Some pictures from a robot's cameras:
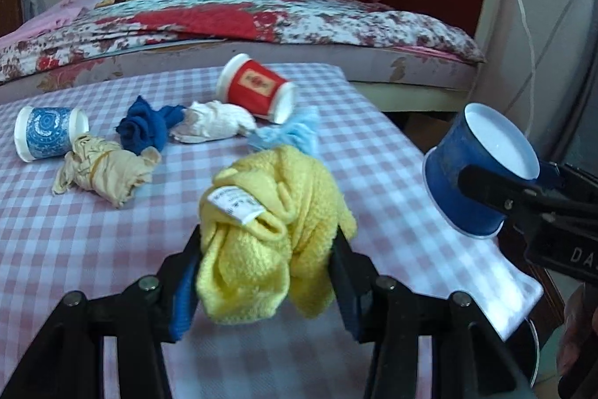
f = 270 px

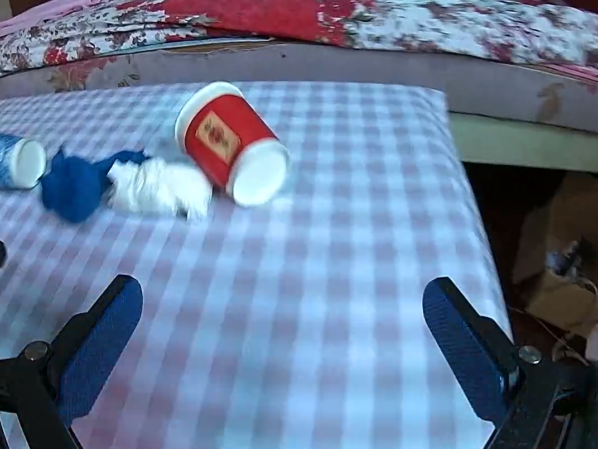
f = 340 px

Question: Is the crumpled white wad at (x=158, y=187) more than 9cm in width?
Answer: nope

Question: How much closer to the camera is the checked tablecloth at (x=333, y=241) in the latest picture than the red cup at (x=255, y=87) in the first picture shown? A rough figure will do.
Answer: 7cm

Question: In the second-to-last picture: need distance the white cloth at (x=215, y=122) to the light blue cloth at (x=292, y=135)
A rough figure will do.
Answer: 8cm

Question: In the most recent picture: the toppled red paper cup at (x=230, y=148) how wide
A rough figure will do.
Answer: 6cm

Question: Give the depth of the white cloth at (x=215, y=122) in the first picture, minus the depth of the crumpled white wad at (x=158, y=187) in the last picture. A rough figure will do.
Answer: 4cm

